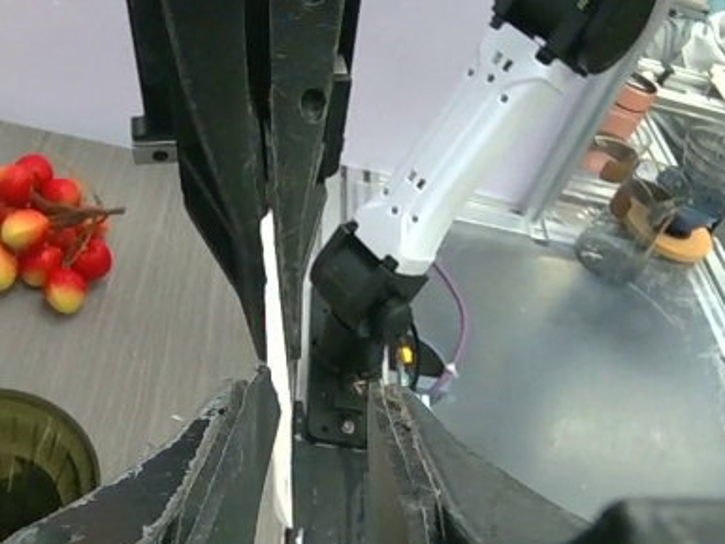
How far is the surface at (302, 140) from where the picture was taken (centimetres)?
Answer:
22.4 cm.
Let me know the depth of the surface at (32, 260). [centimetres]
Answer:
It's 64.1 cm away.
Find the distance between the surface at (149, 441) and the camera. [centimetres]
Answer:
Somewhere near 58.1 cm.
How far is the surface at (202, 44) located from the surface at (32, 260) (centimetres)?
Answer:
Somewhere around 50.2 cm.
